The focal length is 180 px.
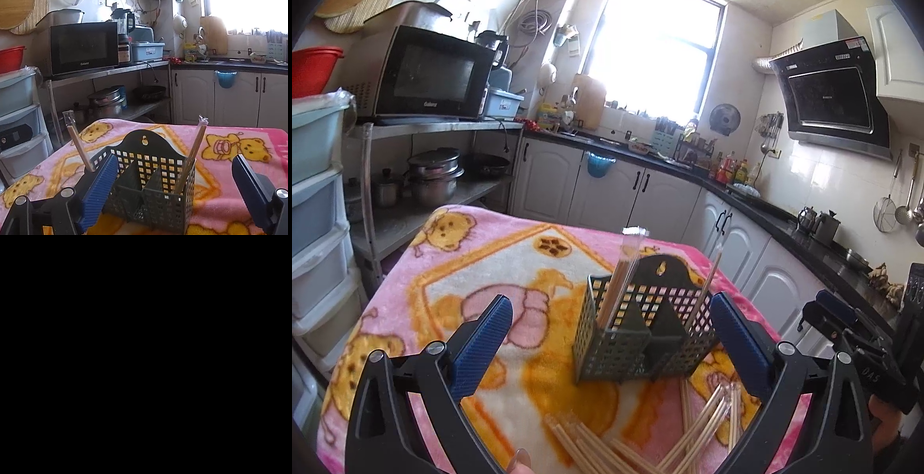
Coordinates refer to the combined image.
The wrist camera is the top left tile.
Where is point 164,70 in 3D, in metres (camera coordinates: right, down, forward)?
(0.196, -0.450, 1.661)

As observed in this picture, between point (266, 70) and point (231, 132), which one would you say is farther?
point (266, 70)

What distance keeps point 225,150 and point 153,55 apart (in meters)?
1.229

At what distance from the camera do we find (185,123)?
1.775 meters

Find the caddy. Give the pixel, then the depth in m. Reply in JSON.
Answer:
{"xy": [153, 190], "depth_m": 0.233}

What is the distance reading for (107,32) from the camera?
2.968 feet

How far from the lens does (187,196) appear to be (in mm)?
227

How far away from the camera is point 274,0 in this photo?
1273mm

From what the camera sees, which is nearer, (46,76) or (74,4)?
(46,76)

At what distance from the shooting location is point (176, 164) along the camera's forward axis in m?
0.284

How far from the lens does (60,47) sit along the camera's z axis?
79.6 cm

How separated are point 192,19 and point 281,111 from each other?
1.457 meters

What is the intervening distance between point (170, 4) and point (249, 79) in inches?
47.00

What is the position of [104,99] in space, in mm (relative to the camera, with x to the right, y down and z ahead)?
(-255, -115, 1115)

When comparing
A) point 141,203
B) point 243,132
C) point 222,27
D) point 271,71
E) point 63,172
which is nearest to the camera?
point 141,203

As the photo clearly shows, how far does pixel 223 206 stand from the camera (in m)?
0.281

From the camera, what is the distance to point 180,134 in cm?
62.1

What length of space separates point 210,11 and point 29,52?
1.985 metres
